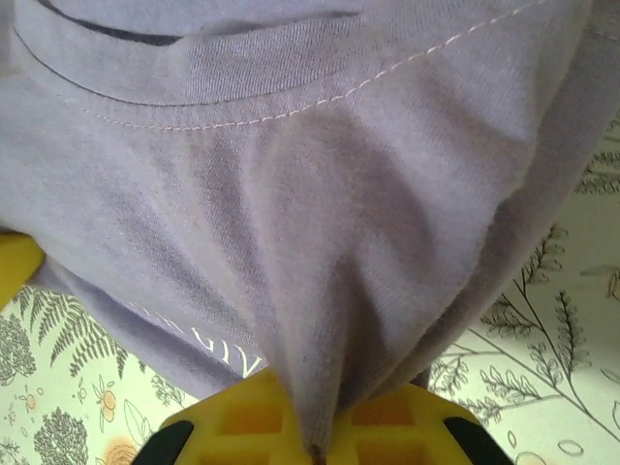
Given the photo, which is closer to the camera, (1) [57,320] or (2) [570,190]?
(2) [570,190]

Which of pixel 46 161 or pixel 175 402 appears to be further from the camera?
pixel 175 402

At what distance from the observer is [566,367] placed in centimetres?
11.8

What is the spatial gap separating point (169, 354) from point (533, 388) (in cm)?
13.4

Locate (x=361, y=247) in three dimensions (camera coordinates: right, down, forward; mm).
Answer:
(10, 3, 74)

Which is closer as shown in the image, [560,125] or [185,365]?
[560,125]

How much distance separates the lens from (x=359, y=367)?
2.88 inches

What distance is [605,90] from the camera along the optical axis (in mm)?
111

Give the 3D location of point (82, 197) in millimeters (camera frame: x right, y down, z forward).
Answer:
(-75, -11, 123)

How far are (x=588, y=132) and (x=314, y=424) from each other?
11.4cm

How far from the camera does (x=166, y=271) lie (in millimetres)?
111

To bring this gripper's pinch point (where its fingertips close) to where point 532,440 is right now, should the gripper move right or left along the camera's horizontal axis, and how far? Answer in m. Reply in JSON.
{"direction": "right", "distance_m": 0.070}

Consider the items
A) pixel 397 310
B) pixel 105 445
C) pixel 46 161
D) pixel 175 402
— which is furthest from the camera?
pixel 105 445

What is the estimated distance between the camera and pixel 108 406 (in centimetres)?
21.5

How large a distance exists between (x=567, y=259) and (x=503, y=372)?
0.140 ft

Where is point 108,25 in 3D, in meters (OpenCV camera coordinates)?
(-0.065, -0.066, 0.119)

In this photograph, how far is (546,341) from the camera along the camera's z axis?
12.1 centimetres

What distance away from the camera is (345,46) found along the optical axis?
9.4cm

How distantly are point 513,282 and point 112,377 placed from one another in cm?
21.2

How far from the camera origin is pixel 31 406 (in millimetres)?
249

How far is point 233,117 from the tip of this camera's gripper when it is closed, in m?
0.07

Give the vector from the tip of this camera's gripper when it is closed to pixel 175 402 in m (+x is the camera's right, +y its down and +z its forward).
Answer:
(-0.071, 0.051, 0.098)

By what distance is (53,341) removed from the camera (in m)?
0.24

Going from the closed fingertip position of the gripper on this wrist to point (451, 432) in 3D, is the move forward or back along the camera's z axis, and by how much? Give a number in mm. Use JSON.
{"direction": "back", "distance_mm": 34}

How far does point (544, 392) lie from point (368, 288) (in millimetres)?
90

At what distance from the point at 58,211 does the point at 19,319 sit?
7.38 inches

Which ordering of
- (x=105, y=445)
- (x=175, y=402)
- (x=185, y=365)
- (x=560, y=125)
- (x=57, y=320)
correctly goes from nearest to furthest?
(x=560, y=125) < (x=185, y=365) < (x=175, y=402) < (x=105, y=445) < (x=57, y=320)
